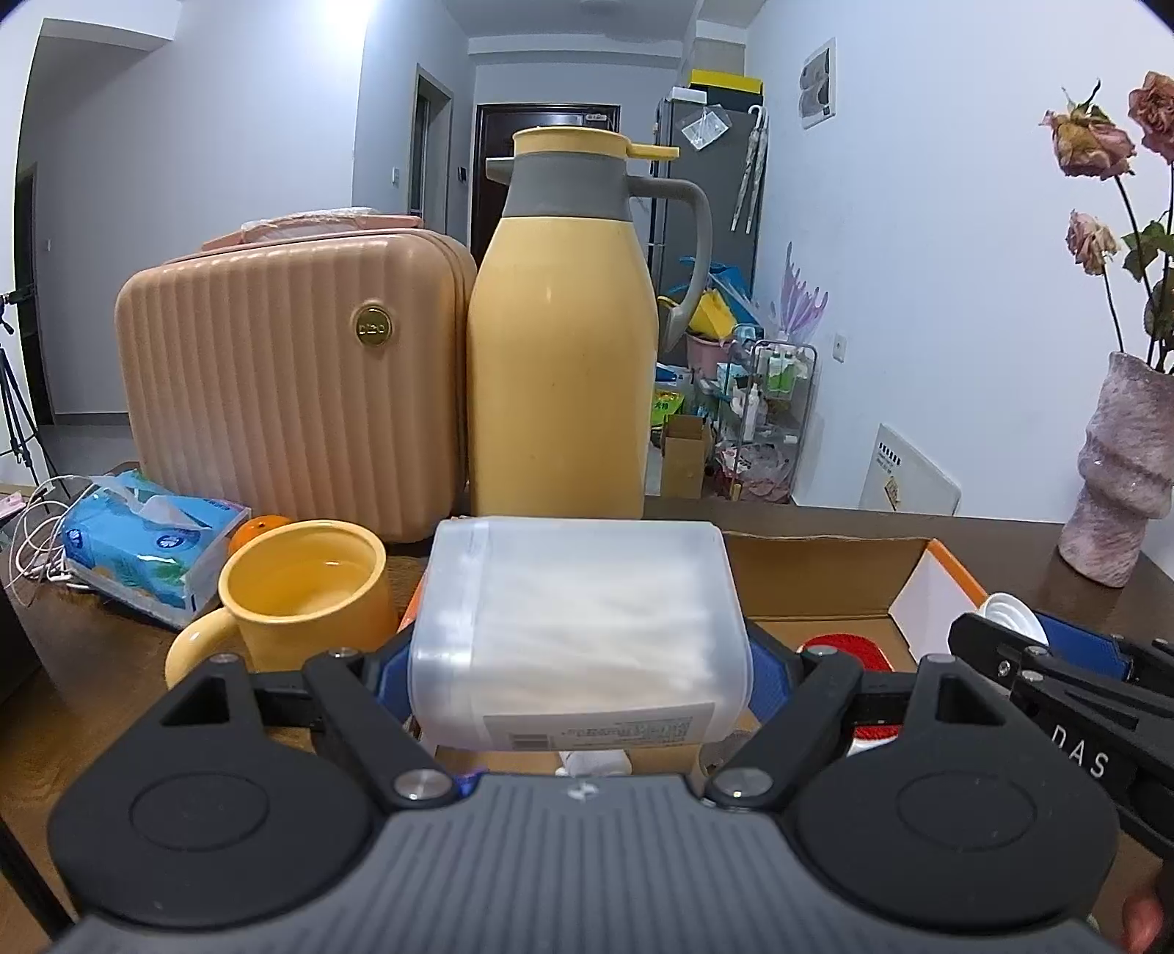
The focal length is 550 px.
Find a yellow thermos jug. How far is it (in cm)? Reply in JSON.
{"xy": [566, 331], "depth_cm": 33.7}
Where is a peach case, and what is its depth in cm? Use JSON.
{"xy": [294, 382], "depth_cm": 34.0}
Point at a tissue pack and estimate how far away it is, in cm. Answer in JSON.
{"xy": [147, 544], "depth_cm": 27.8}
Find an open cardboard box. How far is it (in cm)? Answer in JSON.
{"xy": [822, 562], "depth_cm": 33.9}
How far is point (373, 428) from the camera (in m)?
0.357
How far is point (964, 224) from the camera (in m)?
0.910
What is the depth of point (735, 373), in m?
2.129
